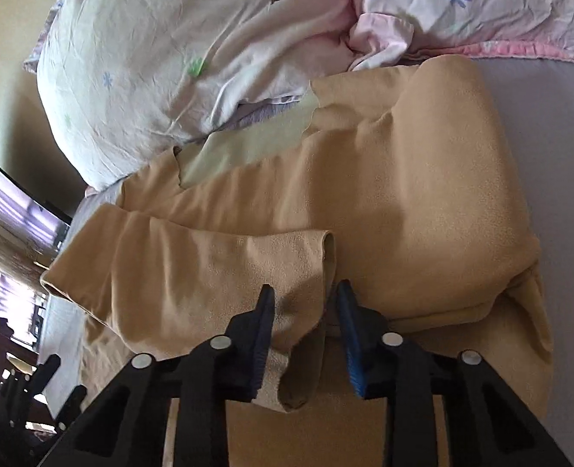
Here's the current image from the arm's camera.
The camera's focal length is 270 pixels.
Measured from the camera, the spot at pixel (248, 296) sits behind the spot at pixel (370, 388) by 6.9 cm.
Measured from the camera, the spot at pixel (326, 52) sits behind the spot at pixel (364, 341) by 11.7 cm.
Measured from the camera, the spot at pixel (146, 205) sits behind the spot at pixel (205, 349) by 19.4 cm.
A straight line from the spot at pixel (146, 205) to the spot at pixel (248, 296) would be 20.3 cm long.
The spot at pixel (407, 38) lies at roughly 15.7 cm from the camera.
